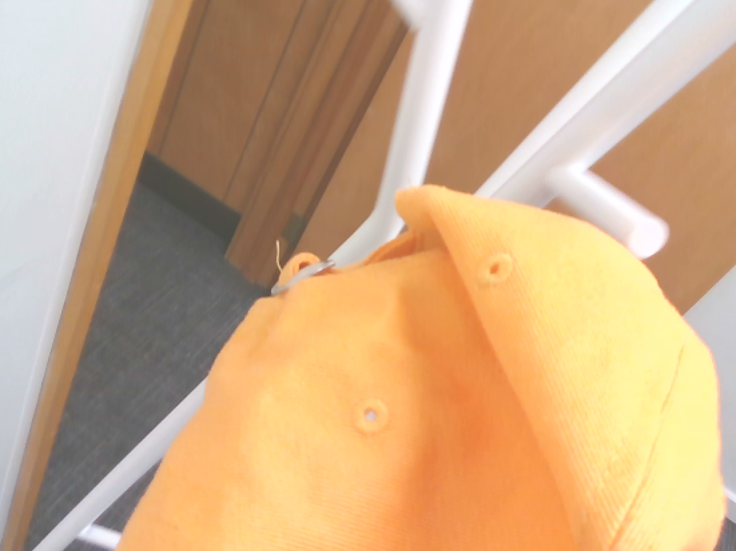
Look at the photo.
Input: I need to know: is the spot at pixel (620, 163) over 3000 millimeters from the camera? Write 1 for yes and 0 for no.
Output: 0
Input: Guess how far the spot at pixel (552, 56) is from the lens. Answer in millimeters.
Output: 1493 millimeters
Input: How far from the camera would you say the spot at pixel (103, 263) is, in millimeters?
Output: 892 millimeters
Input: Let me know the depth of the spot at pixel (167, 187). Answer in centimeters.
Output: 209.1 centimeters
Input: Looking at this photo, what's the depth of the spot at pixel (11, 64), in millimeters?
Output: 570 millimeters
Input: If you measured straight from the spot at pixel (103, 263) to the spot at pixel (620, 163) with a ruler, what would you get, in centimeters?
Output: 112.7 centimeters
